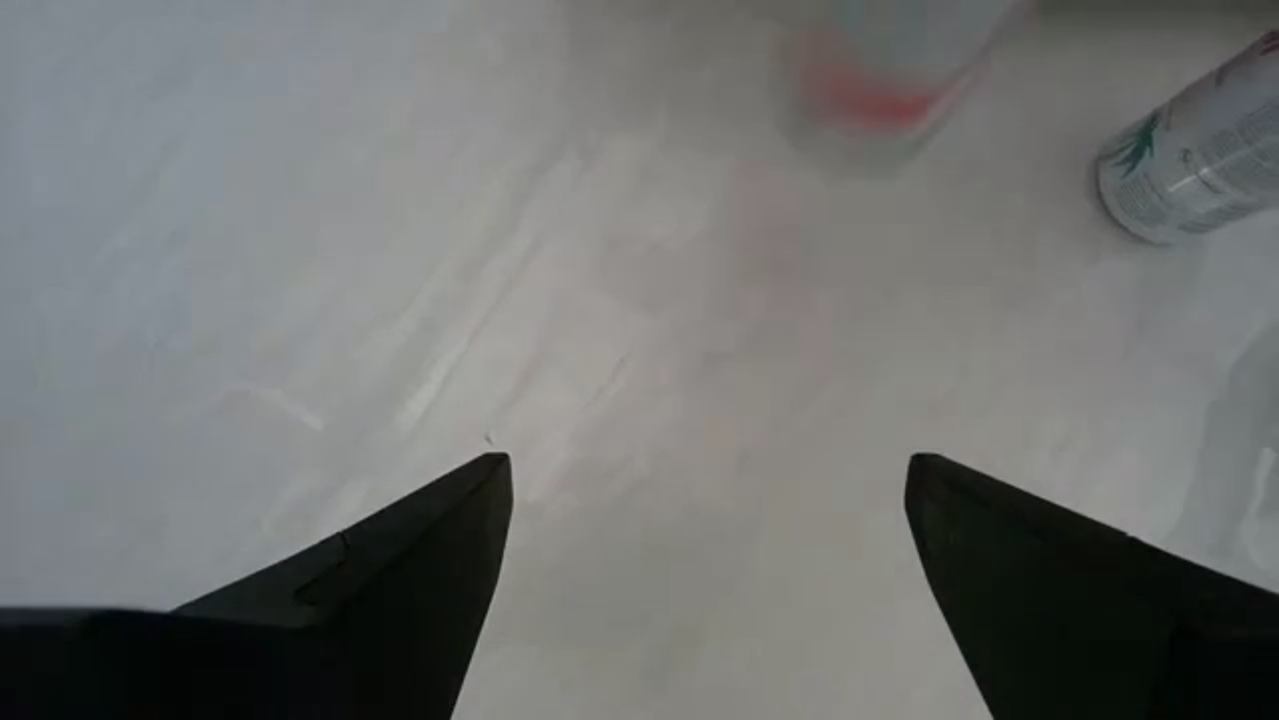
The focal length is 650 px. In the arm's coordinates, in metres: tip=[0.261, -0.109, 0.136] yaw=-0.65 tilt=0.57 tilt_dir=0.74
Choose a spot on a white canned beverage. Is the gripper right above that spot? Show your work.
White canned beverage: pixel (1188, 167)
Going straight down, the gripper lands at: (629, 495)
Gap right in the picture ≈ 0.206 m
Gap up in the picture ≈ 0.120 m
Picture right, in the arm's axes = (cos(yaw), sin(yaw)) = (cos(-0.65), sin(-0.65)) = (0.796, -0.605)
Picture up, in the arm's axes = (-sin(yaw), cos(yaw)) = (0.605, 0.796)
Move = gap right · picture right + gap up · picture up = 0.206 · (0.796, -0.605) + 0.120 · (0.605, 0.796) = (0.237, -0.029) m
New position = tip + move = (0.261, -0.109) + (0.237, -0.029) = (0.498, -0.138) m
Length of the move = √(0.237² + (-0.029)²) = 0.239 m
Lined up (within 0.02 m)? 0.239 ≥ 0.02, so no
